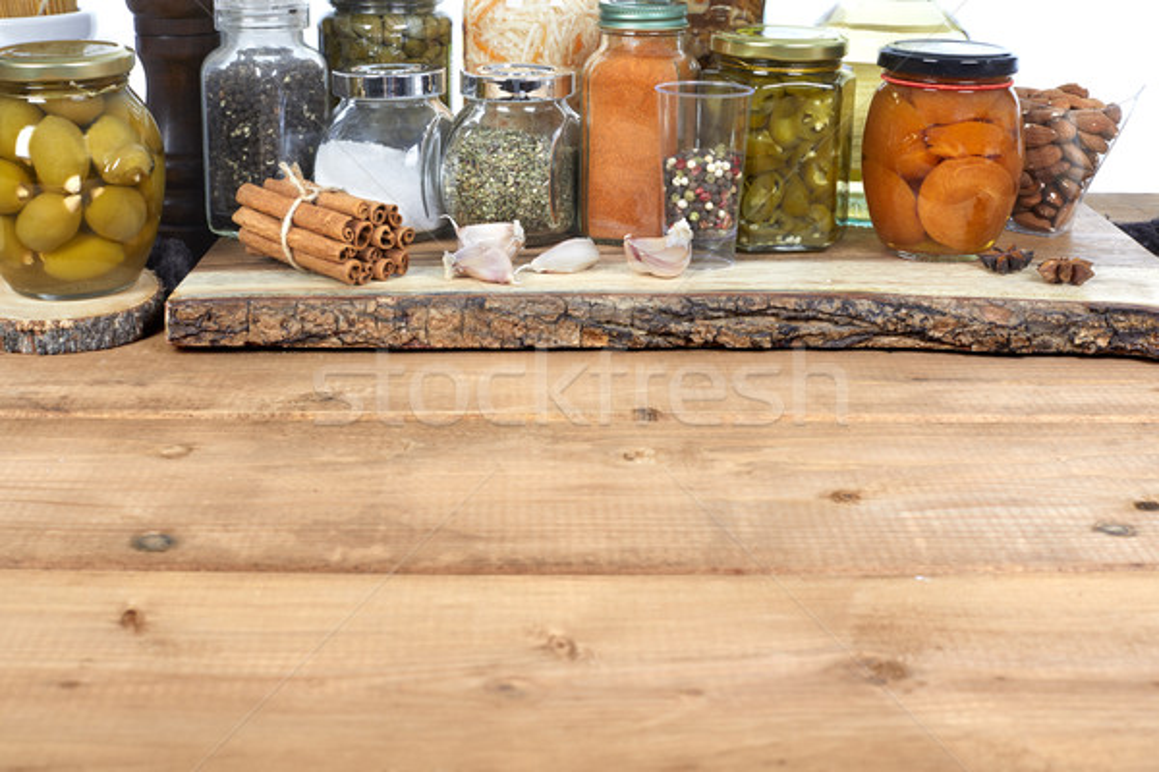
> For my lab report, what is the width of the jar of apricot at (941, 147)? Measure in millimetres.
around 83 millimetres
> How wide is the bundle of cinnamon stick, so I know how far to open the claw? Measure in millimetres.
around 43 millimetres
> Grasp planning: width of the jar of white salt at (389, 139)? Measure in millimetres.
around 73 millimetres
